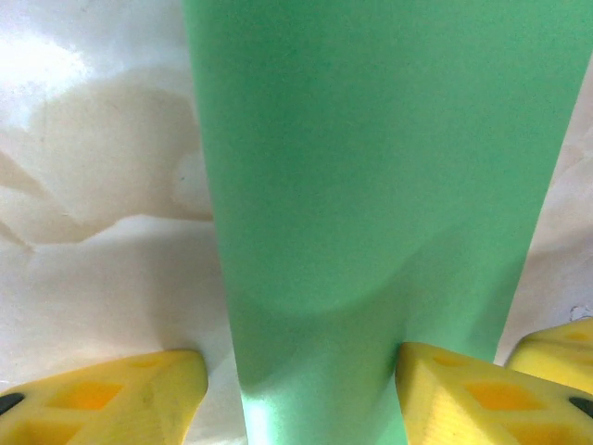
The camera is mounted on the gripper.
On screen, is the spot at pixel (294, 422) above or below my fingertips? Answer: below
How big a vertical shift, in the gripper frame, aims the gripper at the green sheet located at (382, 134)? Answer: 58 millimeters up
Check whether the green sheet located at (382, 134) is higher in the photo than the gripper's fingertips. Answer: yes
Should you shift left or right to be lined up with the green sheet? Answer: right
